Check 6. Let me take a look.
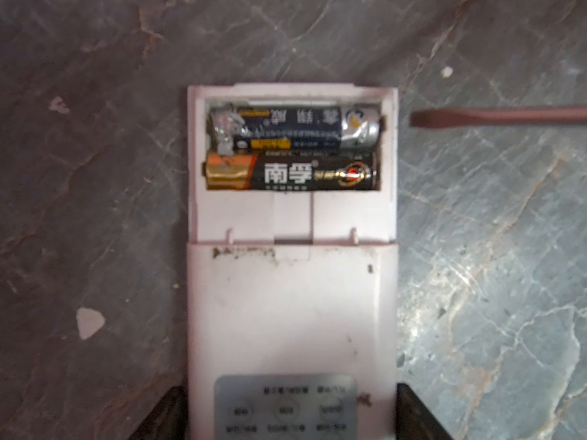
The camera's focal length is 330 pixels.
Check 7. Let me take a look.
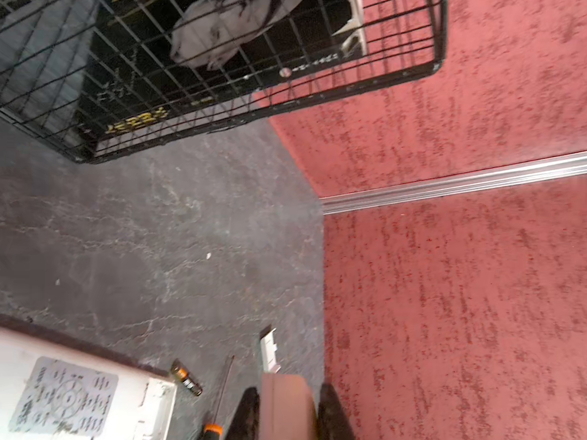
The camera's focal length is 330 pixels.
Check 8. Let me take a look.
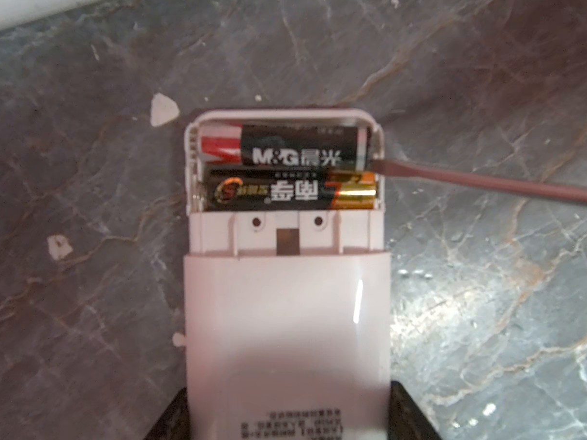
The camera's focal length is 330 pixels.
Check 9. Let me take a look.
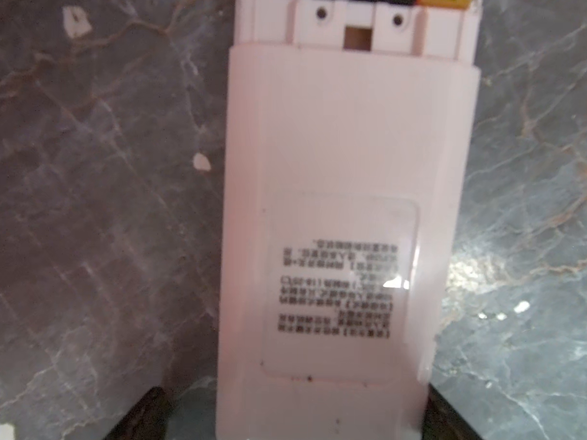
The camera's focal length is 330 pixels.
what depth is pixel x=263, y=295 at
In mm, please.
approx. 74 mm
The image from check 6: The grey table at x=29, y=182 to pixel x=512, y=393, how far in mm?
approx. 156 mm
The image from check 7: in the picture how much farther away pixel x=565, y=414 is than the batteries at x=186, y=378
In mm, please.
approx. 286 mm
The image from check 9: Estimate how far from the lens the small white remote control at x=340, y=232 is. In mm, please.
approx. 72 mm
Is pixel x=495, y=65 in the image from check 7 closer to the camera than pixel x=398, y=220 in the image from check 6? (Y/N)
N
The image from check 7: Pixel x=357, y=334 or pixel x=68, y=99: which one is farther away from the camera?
pixel x=357, y=334
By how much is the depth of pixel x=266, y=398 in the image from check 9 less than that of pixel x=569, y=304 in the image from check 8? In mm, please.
22 mm
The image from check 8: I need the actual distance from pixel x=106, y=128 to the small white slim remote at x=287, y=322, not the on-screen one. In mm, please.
approx. 73 mm
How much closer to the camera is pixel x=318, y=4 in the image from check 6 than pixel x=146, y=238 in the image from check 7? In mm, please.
199 mm
